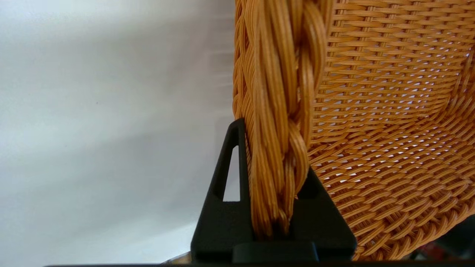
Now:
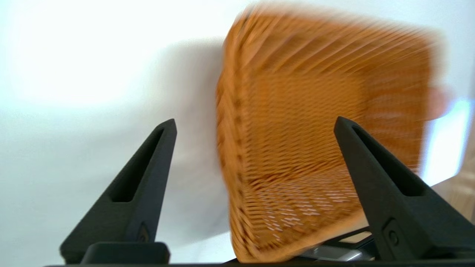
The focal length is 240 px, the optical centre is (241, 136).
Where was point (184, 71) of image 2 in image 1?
out of view
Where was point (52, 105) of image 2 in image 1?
out of view
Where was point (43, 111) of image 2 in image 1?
out of view
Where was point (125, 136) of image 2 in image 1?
[14, 68]
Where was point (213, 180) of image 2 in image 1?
[201, 140]
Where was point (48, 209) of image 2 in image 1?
out of view
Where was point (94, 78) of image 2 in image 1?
out of view
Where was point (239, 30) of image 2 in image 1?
out of view
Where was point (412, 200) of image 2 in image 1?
on the gripper
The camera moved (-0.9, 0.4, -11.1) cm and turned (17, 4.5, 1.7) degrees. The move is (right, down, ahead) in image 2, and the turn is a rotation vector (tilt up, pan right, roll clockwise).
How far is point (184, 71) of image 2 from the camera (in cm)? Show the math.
Same point in image 1: out of view, so can't triangulate
Estimated depth: about 23.5 cm
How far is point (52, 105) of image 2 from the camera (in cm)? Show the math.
Same point in image 1: out of view, so can't triangulate
Estimated depth: about 18.4 cm
